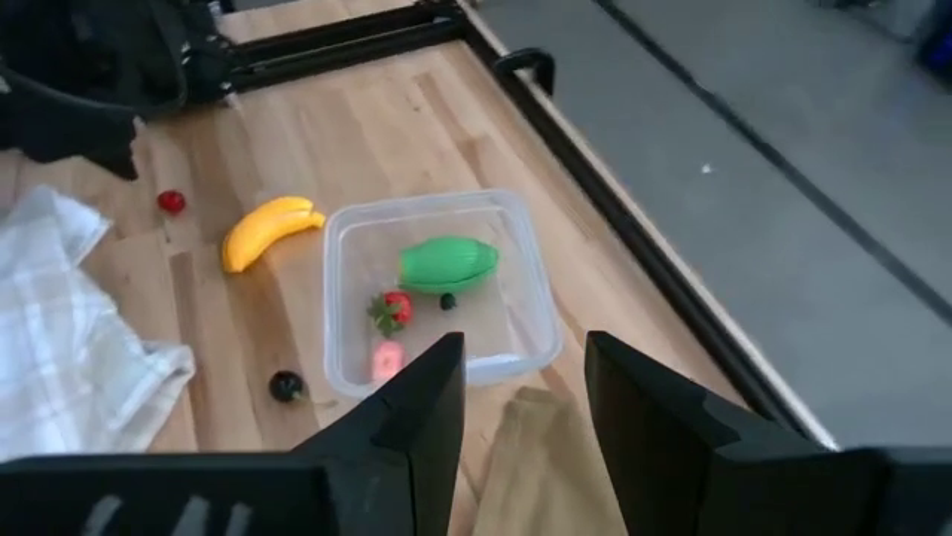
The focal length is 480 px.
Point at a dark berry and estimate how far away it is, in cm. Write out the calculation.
Location: (286, 386)
Edges: (268, 387), (305, 387)
Span in pixels = 305 - 268 = 37 px
True span ~ 2.8 cm
Depth = focal length * true span / span in pixels = 480 * 2.8 / 37 = 36.3 cm
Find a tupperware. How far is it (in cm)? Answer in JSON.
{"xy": [519, 322], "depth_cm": 43.0}
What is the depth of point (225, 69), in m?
0.57
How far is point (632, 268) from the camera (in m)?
0.47
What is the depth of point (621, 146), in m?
1.80
